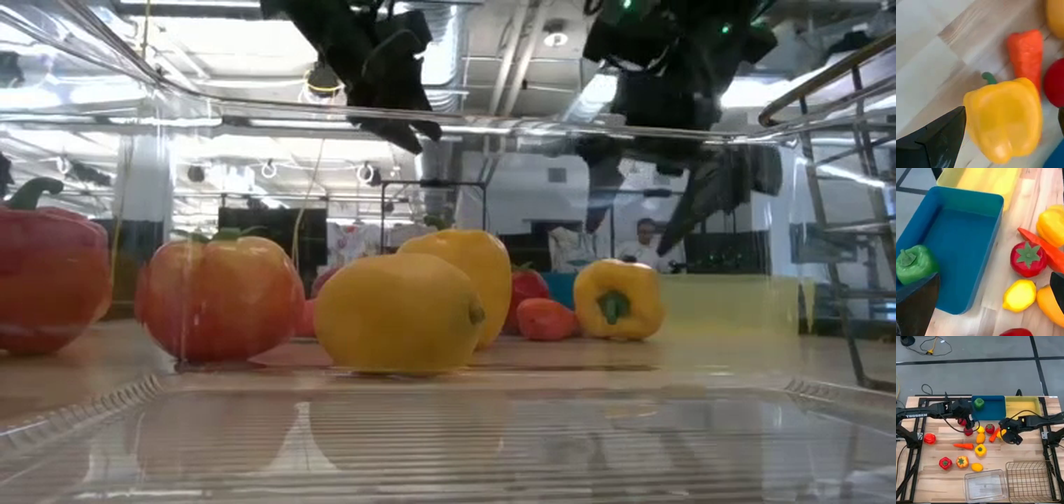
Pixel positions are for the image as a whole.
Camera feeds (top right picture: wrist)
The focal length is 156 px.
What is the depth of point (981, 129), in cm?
12.8
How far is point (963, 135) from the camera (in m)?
0.100
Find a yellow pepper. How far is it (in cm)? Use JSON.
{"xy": [1004, 117], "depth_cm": 12.8}
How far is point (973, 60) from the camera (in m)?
0.180
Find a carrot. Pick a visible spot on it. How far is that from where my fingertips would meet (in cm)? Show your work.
Where the fingertips would meet: at (1013, 114), depth ~ 10.9 cm
Carrot: at (1025, 52), depth ~ 17.0 cm
Forward = object depth - fingertip depth = 17.0 - 10.9 = 6.1 cm
Right of the fingertips ~ 1.9 cm
Down from the fingertips ~ -5.8 cm
Straight-line distance = sqrt(forward**2 + right**2 + down**2) = sqrt(6.1**2 + 1.9**2 + (-5.8)**2) = 8.6 cm
